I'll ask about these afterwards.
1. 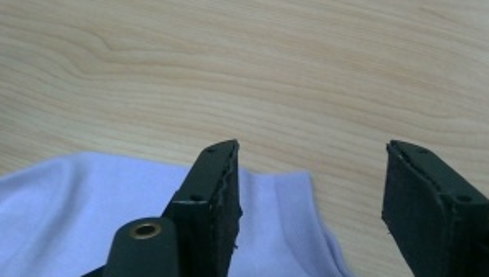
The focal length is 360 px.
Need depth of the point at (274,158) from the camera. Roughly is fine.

0.18 m.

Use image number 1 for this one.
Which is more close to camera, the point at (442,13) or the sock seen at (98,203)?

The sock seen at (98,203).

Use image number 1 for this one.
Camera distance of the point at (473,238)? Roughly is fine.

0.07 m.

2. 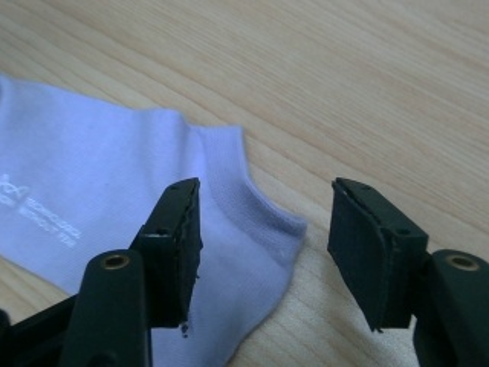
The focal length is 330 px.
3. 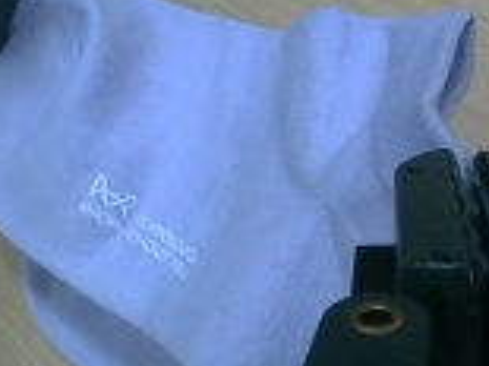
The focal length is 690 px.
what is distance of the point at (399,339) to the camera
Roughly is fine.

0.07 m.

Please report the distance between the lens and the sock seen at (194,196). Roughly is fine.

0.17 m.

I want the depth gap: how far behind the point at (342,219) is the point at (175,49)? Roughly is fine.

0.06 m.

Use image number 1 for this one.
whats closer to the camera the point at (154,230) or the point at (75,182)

The point at (154,230).

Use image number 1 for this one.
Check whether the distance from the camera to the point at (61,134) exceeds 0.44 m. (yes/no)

No.

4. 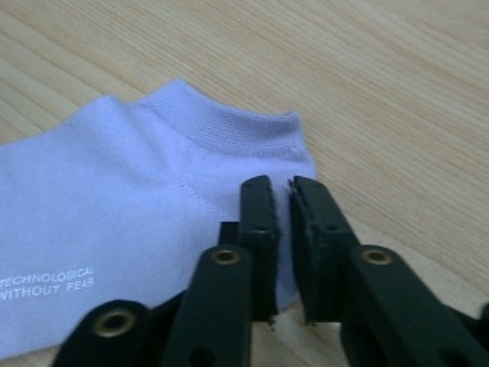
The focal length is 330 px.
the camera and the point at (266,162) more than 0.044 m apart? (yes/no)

Yes.

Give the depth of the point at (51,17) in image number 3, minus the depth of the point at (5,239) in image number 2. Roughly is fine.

0.07 m.

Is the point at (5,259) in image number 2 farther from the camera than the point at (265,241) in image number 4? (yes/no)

Yes.

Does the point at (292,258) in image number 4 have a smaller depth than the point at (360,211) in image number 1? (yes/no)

Yes.

